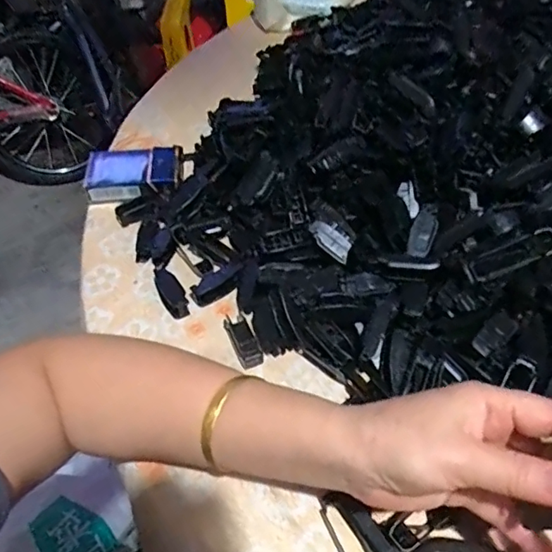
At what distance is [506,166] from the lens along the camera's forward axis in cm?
37.2

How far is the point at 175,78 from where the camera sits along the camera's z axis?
0.71 m

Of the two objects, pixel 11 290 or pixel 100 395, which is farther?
pixel 11 290

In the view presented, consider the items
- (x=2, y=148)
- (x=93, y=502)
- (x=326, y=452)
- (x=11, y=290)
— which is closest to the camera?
(x=326, y=452)

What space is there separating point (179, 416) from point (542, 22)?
19.88 inches

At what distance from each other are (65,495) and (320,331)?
574 millimetres

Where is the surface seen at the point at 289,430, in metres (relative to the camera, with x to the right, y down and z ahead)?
(0.007, 0.081, 0.262)

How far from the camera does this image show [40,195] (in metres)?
1.85

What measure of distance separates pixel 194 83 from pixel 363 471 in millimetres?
632

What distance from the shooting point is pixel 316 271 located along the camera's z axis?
401 millimetres

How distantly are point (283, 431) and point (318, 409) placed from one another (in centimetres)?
2.2

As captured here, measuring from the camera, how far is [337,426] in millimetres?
254

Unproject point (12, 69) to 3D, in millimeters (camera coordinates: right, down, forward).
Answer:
(-1058, -829, 2052)

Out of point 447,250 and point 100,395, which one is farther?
point 447,250

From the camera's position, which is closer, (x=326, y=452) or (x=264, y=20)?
(x=326, y=452)

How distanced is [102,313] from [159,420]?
0.493ft

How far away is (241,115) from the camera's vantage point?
50.8cm

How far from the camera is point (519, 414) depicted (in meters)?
0.24

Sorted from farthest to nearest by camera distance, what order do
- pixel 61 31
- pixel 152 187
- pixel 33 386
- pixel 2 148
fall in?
pixel 61 31, pixel 2 148, pixel 152 187, pixel 33 386

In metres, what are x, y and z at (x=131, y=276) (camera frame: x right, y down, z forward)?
(-0.127, 0.000, 0.442)

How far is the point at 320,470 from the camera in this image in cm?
25.7

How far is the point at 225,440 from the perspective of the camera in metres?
0.27

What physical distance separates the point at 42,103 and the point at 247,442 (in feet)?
5.66
